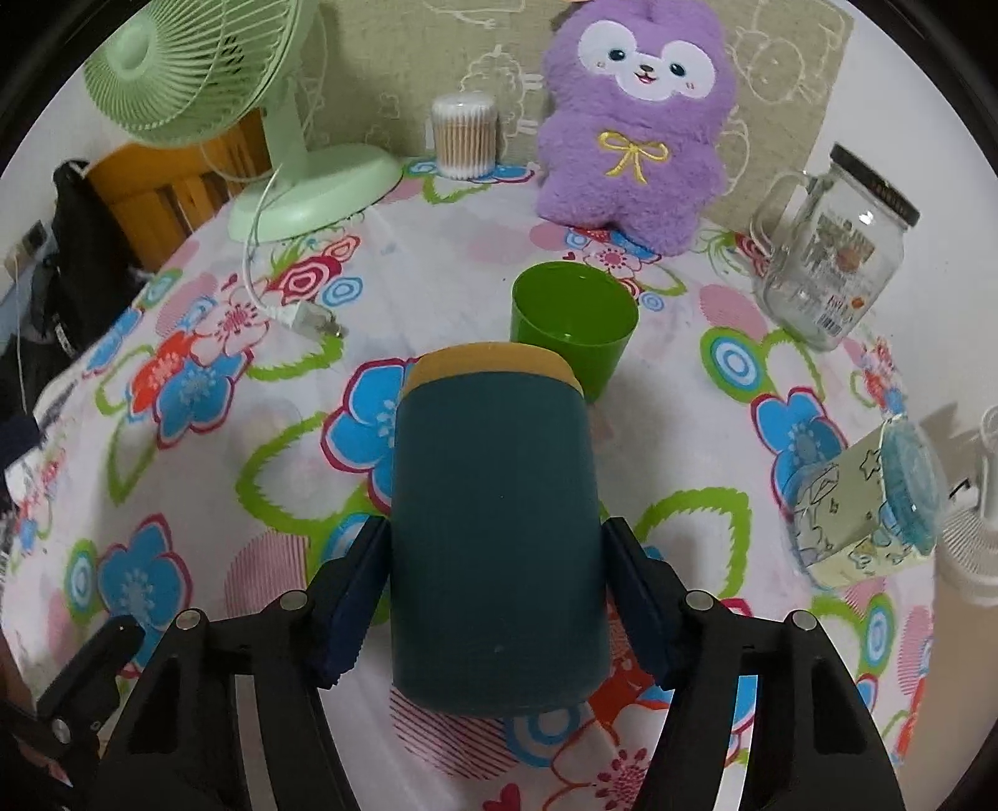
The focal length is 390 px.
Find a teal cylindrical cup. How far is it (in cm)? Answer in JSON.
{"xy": [497, 556], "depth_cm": 8.9}
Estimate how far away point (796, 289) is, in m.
0.188
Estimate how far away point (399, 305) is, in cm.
20.2
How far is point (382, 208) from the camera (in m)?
0.259
